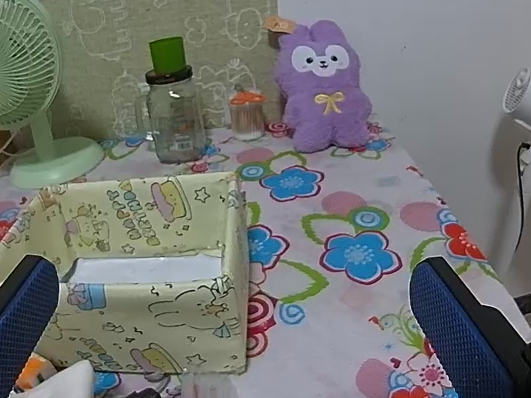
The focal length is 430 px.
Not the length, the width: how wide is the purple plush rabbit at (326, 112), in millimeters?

120 millimeters.

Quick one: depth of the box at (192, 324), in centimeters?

26.2 centimeters.

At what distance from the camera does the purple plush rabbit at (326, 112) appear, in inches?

24.2 inches.

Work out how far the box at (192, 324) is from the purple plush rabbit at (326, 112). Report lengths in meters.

0.422 meters.

